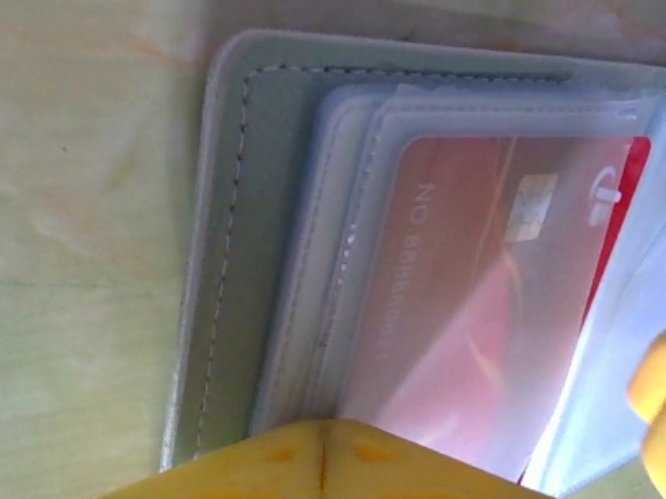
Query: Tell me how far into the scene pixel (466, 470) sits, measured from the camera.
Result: 0.076 meters.
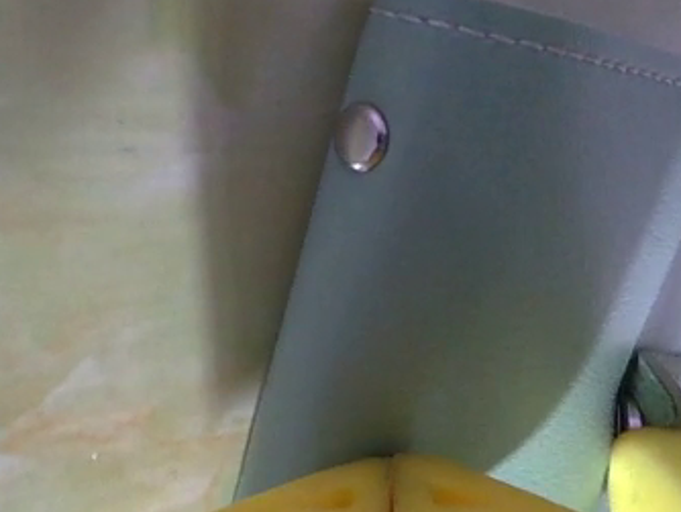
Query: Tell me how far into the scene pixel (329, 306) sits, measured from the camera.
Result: 0.086 meters.
